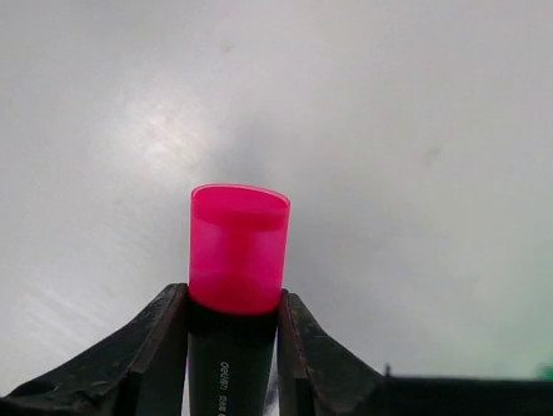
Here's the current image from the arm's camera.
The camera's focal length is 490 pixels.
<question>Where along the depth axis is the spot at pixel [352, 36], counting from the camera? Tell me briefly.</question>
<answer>The spot at pixel [352, 36] has a depth from the camera of 0.310 m.</answer>
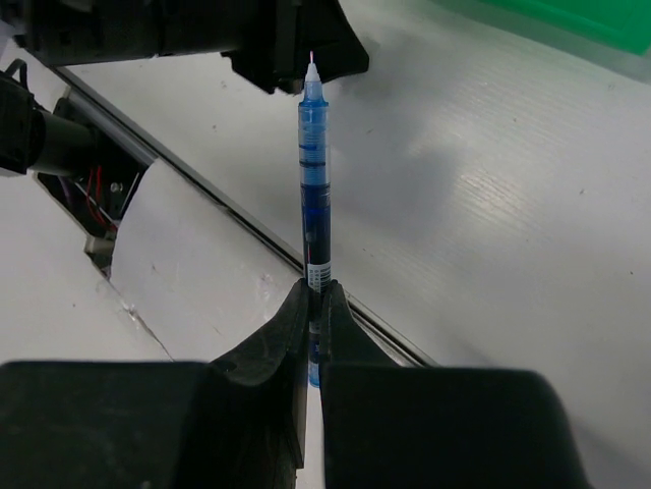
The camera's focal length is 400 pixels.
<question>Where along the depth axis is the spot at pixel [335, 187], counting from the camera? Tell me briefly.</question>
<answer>The spot at pixel [335, 187] has a depth from the camera of 0.308 m.</answer>
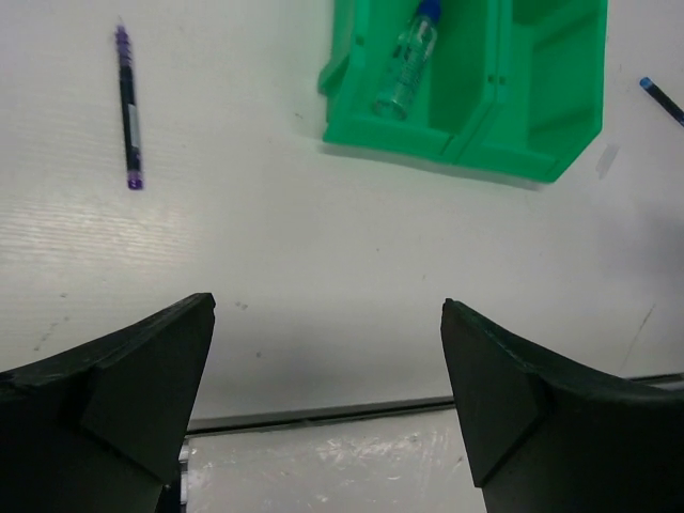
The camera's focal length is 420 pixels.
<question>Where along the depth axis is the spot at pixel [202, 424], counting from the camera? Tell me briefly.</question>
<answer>The spot at pixel [202, 424] has a depth from the camera of 0.308 m.</answer>
